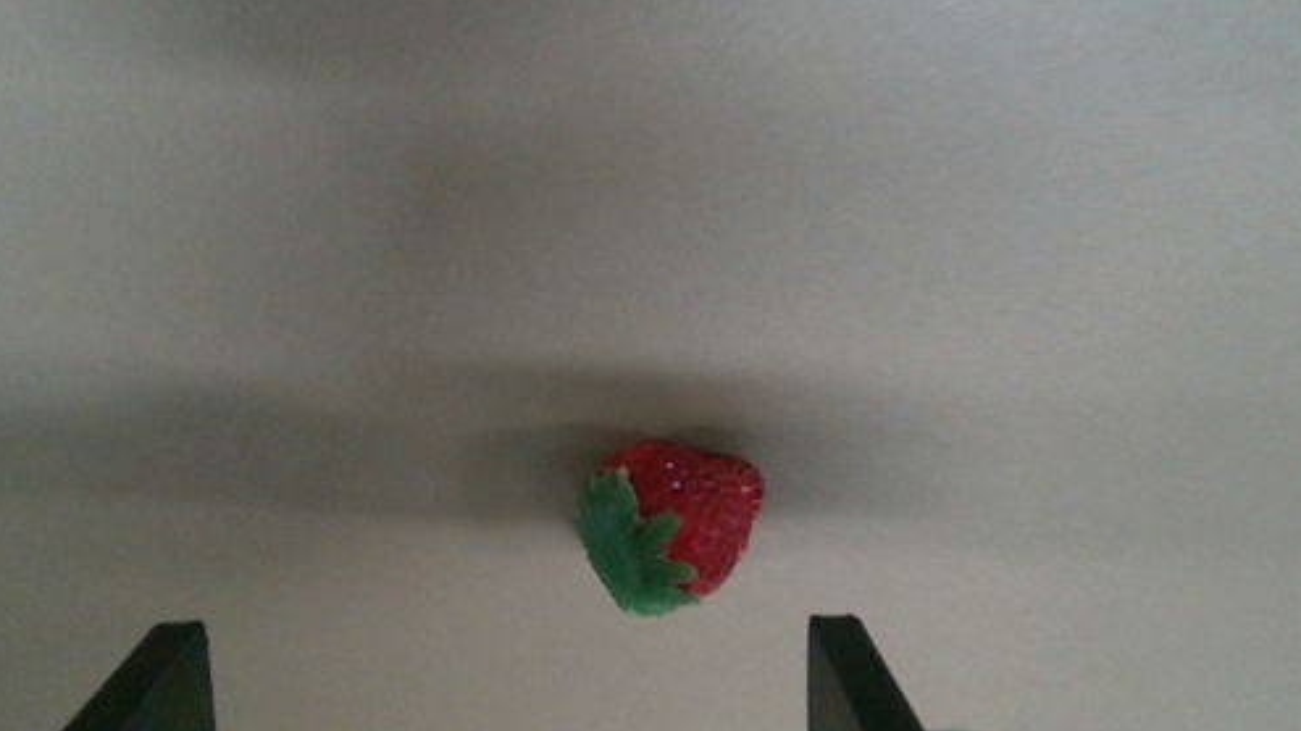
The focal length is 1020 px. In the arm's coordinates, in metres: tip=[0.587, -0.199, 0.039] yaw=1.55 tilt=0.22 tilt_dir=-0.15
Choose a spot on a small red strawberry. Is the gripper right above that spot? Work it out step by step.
Small red strawberry: at (668, 508)
Where the gripper would land: (530, 493)
Gap right in the picture ≈ 0.027 m
Gap up in the picture ≈ 0.011 m
Picture right, in the arm's axes = (cos(yaw), sin(yaw)) = (cos(1.55), sin(1.55)) = (0.021, 1.000)
Picture up, in the arm's axes = (-sin(yaw), cos(yaw)) = (-1.000, 0.021)
Move = gap right * picture right + gap up * picture up = 0.027 * (0.021, 1.000) + 0.011 * (-1.000, 0.021) = (-0.010, 0.027) m
New position = tip + move = (0.587, -0.199) + (-0.010, 0.027) = (0.577, -0.172) m
Length of the move = sqrt((-0.010)^2 + 0.027^2) = 0.029 m
Lined up (within 0.02 m)? 0.029 >= 0.02, so no
